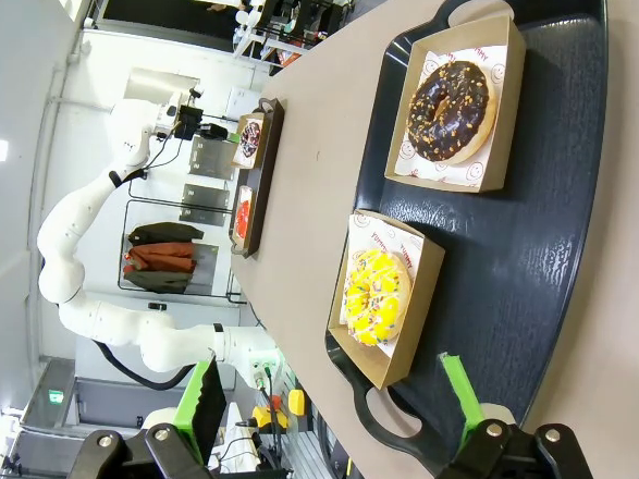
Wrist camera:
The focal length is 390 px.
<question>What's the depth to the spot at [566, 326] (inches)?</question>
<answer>approximately 8.6 in</answer>
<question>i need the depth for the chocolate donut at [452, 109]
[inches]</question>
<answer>approximately 11.8 in</answer>
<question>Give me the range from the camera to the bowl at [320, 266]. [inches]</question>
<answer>I don't see the bowl anywhere in the frame.</answer>
